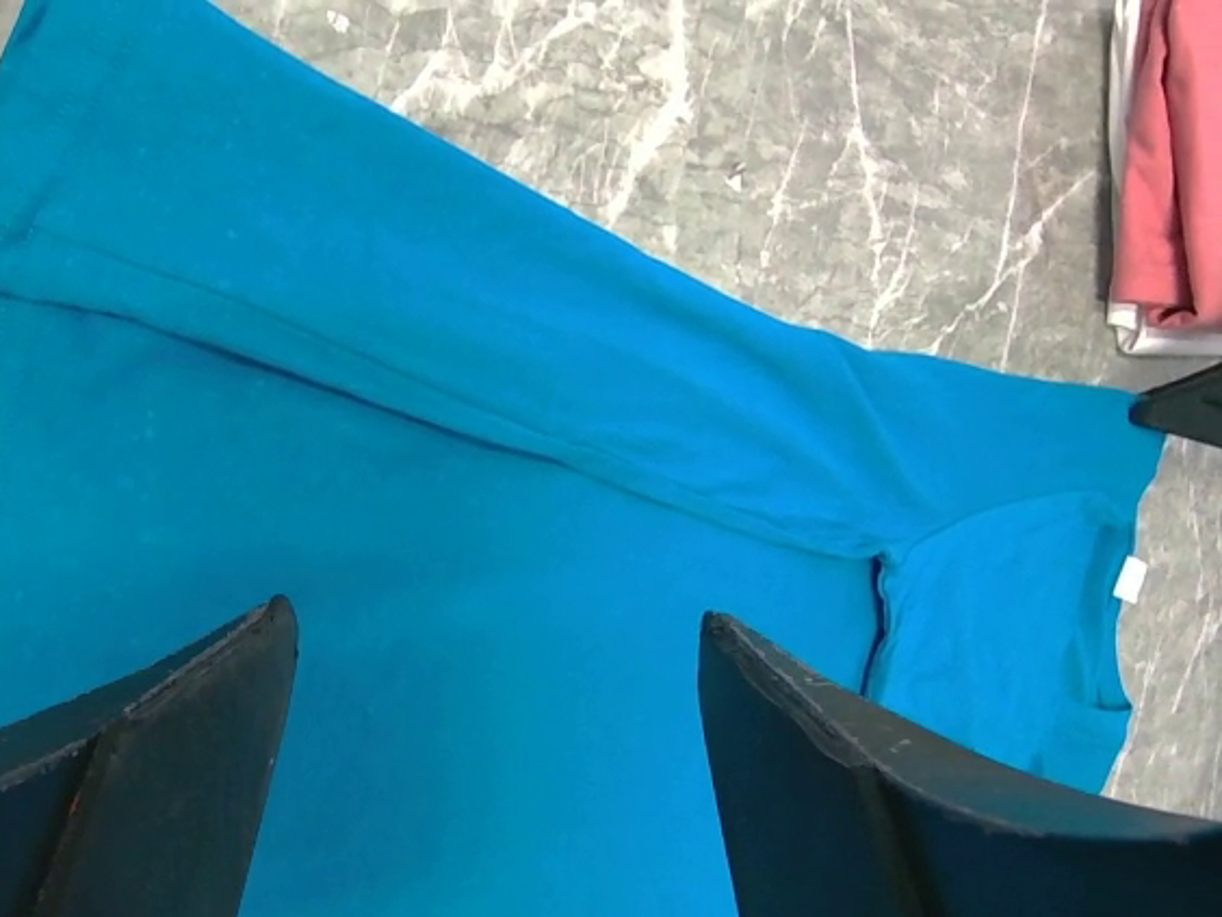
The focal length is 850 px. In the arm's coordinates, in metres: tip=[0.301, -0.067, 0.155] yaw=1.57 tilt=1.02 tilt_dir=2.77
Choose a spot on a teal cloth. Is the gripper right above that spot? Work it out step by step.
Teal cloth: at (267, 347)
Going straight down, the gripper lands at: (286, 593)
Gap right in the picture ≈ -0.009 m
Gap up in the picture ≈ 0.077 m
Picture right, in the arm's axes = (cos(yaw), sin(yaw)) = (cos(1.57), sin(1.57)) = (0.001, 1.000)
Picture up, in the arm's axes = (-sin(yaw), cos(yaw)) = (-1.000, 0.001)
Move = gap right × picture right + gap up × picture up = -0.009 × (0.001, 1.000) + 0.077 × (-1.000, 0.001) = (-0.077, -0.009) m
Goal = tip + move = (0.301, -0.067) + (-0.077, -0.009) = (0.224, -0.076) m
Distance to move = √((-0.077)² + (-0.009)²) = 0.078 m
Lined up (within 0.02 m)? 0.078 ≥ 0.02, so no
